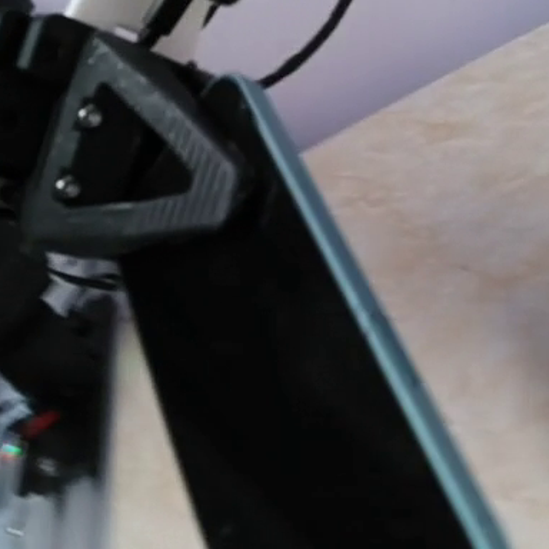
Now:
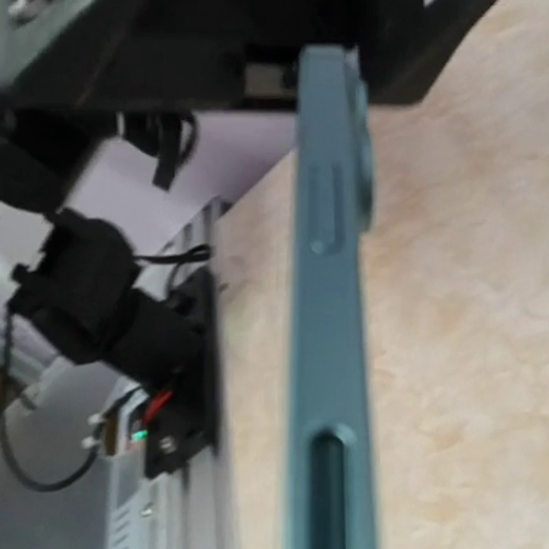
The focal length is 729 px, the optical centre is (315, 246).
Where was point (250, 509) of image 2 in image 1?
out of view
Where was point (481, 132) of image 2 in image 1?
[417, 231]
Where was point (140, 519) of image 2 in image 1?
[5, 537]
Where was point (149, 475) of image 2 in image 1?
[21, 493]
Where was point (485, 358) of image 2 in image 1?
hidden
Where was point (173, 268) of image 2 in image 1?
[78, 289]
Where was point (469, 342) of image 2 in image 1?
hidden
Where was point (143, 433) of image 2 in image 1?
[18, 449]
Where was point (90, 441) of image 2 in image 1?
out of view
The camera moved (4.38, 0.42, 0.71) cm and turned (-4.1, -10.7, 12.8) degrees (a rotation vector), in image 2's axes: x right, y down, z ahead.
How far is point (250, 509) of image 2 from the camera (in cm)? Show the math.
Match in image 1: out of view, so can't triangulate
Depth by eye ~ 40.2 cm
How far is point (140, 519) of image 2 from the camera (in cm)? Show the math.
Match in image 1: (5, 537)
Lens distortion: too large to triangulate
Depth by eye ~ 47.1 cm
